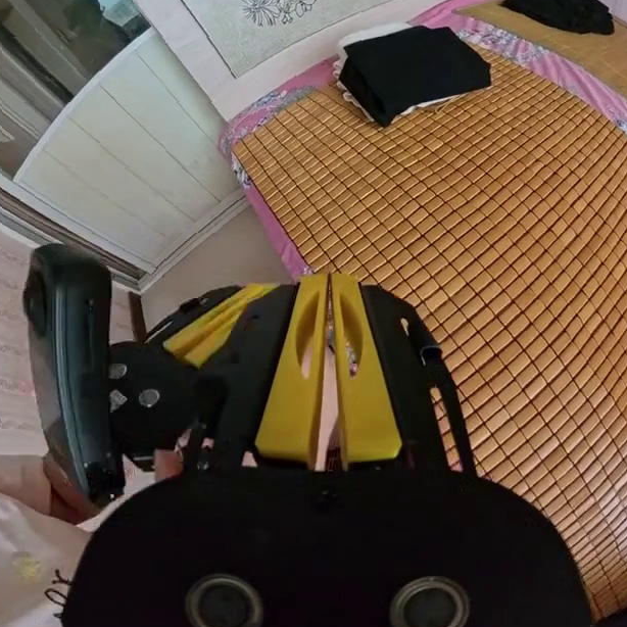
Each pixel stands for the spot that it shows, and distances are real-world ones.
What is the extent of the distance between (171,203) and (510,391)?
4.633 feet

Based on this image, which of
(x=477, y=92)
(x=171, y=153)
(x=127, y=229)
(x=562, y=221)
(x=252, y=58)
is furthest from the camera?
(x=127, y=229)

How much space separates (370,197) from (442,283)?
0.767ft

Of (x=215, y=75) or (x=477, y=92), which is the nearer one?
(x=477, y=92)

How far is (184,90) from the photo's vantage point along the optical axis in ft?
2.487

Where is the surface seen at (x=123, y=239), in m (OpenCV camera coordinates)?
(-0.943, -0.334, 1.204)

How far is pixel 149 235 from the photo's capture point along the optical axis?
1273 mm

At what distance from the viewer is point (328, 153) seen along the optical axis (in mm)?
620

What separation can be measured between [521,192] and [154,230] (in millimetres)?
1471

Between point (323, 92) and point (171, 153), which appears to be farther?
point (171, 153)

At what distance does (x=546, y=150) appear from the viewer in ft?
1.407

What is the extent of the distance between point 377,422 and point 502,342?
44.3 cm

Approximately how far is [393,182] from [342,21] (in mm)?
711

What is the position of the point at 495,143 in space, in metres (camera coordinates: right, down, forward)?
(0.403, -0.365, 0.477)

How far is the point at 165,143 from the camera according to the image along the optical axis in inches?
36.33

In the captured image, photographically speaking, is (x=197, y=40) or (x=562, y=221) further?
(x=197, y=40)

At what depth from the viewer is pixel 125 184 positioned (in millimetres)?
983

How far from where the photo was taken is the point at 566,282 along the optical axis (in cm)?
37.8

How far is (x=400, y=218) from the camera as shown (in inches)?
20.20

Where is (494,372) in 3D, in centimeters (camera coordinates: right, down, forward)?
(28.4, 10.0, 39.6)

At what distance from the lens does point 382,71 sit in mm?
500

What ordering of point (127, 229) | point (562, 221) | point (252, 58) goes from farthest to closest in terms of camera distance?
point (127, 229) > point (252, 58) > point (562, 221)

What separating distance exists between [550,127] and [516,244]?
36.9 cm
